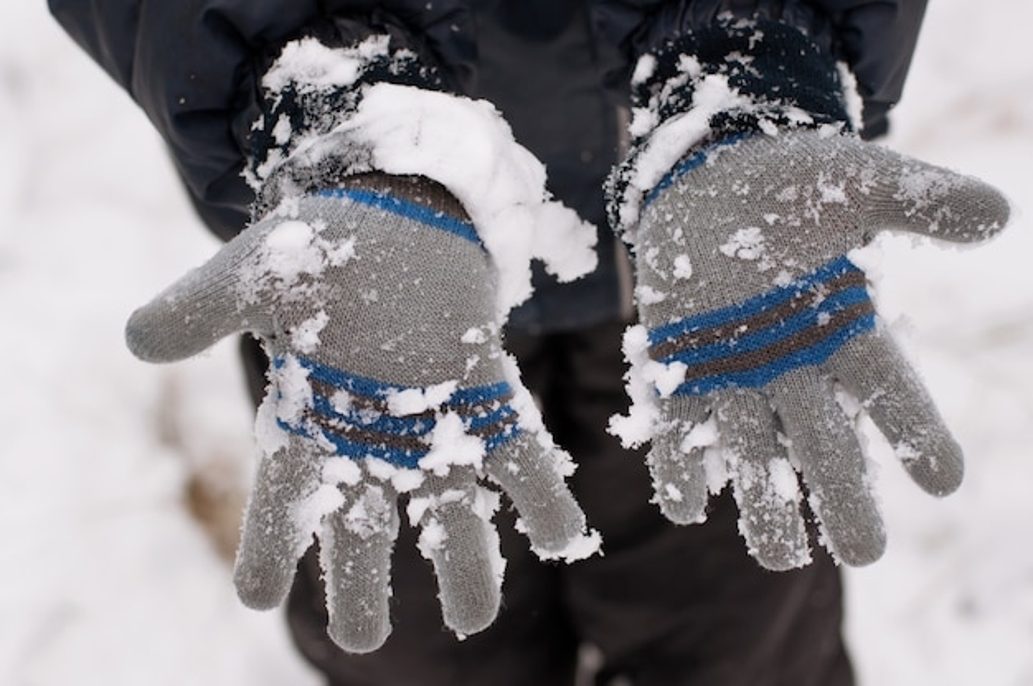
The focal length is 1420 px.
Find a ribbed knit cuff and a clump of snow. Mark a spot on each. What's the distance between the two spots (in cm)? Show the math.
Ribbed knit cuff: at (721, 99), depth ≈ 52.5 cm
Clump of snow: at (451, 164), depth ≈ 51.4 cm
Offset in the image plane ≈ 10.3 cm
Depth offset = 52.5 - 51.4 = 1.1 cm
Straight-line distance = √(offset in the image plane² + depth offset²) = √(10.3² + 1.1²) = 10.4 cm
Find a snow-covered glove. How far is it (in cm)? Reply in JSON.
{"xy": [778, 319], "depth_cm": 50.3}
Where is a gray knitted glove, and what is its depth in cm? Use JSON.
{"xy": [375, 399], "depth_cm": 50.1}
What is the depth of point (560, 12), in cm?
56.4
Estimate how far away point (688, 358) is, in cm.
51.4
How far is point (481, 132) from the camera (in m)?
0.522
